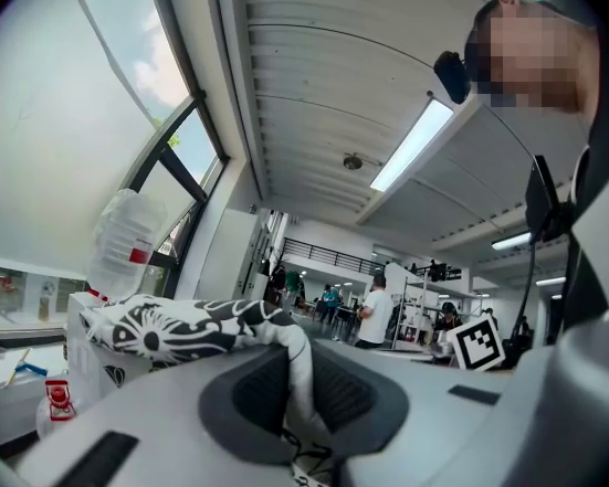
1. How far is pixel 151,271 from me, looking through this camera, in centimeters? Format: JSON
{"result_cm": 125.8}
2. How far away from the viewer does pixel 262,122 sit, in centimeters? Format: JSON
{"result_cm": 169.5}
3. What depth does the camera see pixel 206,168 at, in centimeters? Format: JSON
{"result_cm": 172.0}
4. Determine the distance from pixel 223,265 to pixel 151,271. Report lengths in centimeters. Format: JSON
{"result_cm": 73.5}
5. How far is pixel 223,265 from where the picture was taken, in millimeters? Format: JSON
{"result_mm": 1591}
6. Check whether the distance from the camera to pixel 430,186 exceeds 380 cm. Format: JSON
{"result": false}
